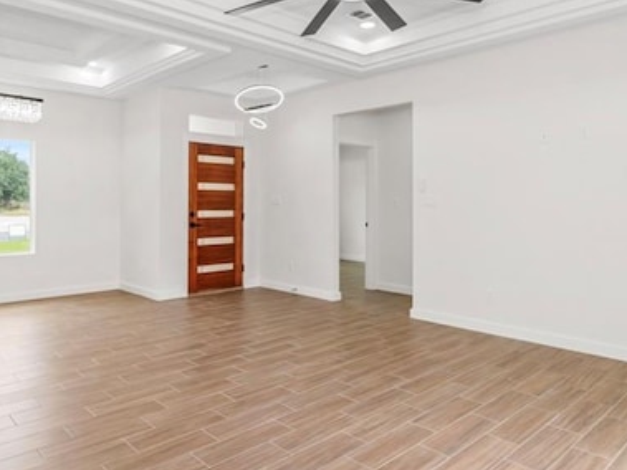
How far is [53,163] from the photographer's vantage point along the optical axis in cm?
690

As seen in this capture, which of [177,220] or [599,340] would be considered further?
[177,220]

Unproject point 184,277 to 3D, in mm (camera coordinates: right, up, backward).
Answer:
(-1914, -613, -7231)

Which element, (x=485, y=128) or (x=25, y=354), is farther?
(x=485, y=128)

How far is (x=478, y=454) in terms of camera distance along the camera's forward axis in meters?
2.85

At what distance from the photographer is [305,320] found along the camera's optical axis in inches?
232

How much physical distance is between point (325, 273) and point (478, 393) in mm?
3654

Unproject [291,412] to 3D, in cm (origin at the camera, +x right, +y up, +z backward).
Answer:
(-15, -117, -332)

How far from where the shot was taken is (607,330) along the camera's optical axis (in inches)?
182

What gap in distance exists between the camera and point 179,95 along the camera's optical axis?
22.8 ft

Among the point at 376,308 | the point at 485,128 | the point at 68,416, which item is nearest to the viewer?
the point at 68,416

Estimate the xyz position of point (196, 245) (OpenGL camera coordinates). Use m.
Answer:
(-1.78, -0.15, -7.37)

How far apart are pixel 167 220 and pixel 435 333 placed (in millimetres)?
3909

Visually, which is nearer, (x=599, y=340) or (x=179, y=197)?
(x=599, y=340)

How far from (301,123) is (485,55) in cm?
291

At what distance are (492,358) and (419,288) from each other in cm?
155

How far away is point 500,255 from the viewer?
17.4 feet

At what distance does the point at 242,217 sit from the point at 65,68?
3339 mm

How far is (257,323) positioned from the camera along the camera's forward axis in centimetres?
571

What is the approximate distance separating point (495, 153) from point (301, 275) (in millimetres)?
3429

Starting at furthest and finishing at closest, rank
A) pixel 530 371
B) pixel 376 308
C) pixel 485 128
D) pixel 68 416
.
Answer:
pixel 376 308, pixel 485 128, pixel 530 371, pixel 68 416

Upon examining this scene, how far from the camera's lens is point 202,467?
2625mm

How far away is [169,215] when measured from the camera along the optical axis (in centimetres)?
695
